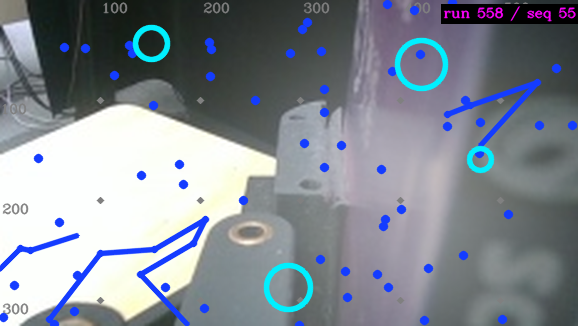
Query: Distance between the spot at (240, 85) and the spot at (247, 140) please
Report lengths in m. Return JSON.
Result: {"value_m": 0.17}
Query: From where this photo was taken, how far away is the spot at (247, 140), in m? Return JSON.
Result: {"value_m": 1.62}
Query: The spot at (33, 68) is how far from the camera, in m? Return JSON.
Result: {"value_m": 1.86}
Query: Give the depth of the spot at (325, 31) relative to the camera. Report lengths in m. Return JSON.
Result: {"value_m": 1.33}
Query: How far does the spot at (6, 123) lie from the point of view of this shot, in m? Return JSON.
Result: {"value_m": 1.76}
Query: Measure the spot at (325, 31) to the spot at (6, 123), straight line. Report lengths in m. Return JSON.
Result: {"value_m": 1.11}
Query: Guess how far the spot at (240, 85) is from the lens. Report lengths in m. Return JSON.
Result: {"value_m": 1.58}
